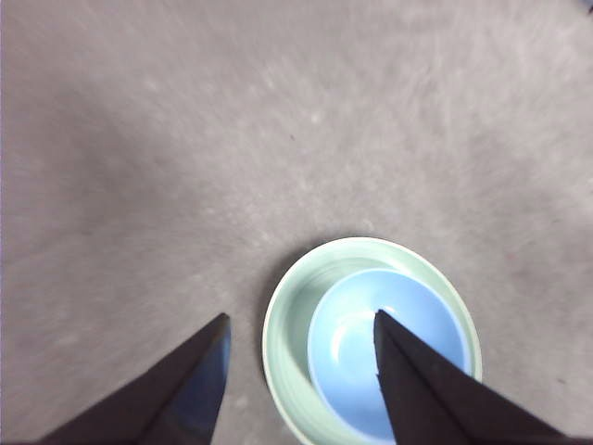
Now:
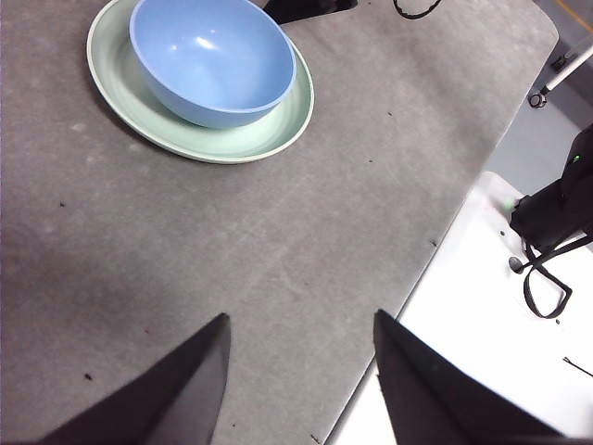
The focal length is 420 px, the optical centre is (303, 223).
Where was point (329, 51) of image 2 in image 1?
[499, 292]
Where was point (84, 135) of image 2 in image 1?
[245, 412]
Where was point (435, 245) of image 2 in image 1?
out of view
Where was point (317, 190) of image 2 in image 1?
out of view
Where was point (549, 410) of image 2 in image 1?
out of view
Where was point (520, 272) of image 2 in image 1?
out of view
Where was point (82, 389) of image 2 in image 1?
out of view
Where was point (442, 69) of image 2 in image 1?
out of view
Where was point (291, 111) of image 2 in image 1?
hidden
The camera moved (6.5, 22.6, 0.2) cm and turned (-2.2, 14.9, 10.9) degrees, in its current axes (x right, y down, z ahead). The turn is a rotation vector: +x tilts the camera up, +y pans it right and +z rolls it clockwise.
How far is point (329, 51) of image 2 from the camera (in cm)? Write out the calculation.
Match in image 1: (499, 292)
Lens distortion: small
Corrected for the turn = (499, 292) rotated by (2.2, -14.9, -10.9) degrees = (385, 245)
Parallax in y = 245 - 51 = 194 px
Pixels from centre = 245 - 223 = 22 px
Depth = (focal length * move down - pixels from centre * move ahead) / parallax = (420 * 22.6 - 22 * 0.2) / 194 = (9492 - 4.4) / 194 = 9487.6 / 194 = 48.9 cm
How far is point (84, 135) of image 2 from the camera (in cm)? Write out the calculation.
Match in image 1: (245, 412)
Lens distortion: small
Corrected for the turn = (245, 412) rotated by (2.2, -14.9, -10.9) degrees = (168, 422)
Parallax in y = 422 - 135 = 287 px
Pixels from centre = 422 - 223 = 199 px
Depth = (focal length * move down - pixels from centre * move ahead) / parallax = (420 * 22.6 - 199 * 0.2) / 287 = (9492 - 39.8) / 287 = 9452.2 / 287 = 32.9 cm
